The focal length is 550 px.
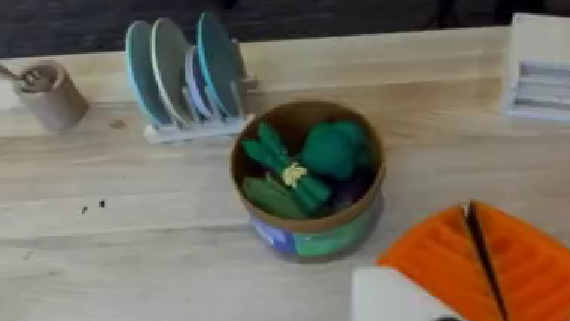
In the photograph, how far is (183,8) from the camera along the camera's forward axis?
2195 millimetres

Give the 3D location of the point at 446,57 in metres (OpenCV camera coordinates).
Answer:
(0.200, -0.127, 0.671)

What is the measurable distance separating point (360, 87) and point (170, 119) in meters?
0.225

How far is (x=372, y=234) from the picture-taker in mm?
545

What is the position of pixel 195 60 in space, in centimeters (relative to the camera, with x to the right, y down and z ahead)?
(-9.4, -10.6, 60.6)

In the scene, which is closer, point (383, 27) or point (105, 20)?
point (383, 27)

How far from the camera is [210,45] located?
1.934ft

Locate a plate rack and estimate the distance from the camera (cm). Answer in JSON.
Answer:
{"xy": [180, 74], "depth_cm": 60.7}

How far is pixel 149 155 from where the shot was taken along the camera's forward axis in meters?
0.644

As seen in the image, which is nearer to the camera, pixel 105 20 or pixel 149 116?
pixel 149 116

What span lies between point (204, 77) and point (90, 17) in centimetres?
183.1

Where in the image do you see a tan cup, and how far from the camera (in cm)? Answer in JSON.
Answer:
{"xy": [50, 92], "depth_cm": 64.0}

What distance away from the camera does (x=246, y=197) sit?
1.610ft

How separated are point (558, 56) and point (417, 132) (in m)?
0.171

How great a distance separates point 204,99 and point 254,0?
164.5 cm

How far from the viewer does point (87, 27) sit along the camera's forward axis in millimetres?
2206

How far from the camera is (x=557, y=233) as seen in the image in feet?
1.696

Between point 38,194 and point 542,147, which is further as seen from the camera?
point 38,194

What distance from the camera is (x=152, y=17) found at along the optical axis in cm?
219.0
